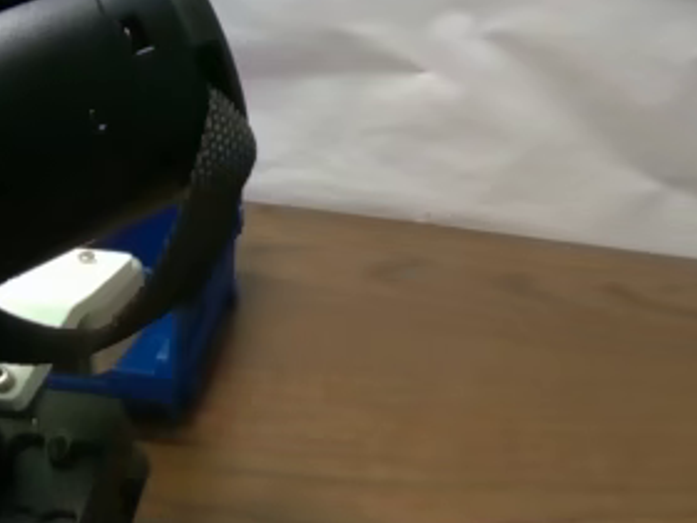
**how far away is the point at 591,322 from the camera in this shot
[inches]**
approximately 20.1 in

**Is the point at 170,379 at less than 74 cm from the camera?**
yes

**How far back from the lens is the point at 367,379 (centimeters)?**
approximately 43.2 cm

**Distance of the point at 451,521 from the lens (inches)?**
approximately 13.3 in

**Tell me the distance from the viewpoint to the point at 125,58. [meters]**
approximately 0.143 m

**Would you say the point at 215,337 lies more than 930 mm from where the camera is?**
no

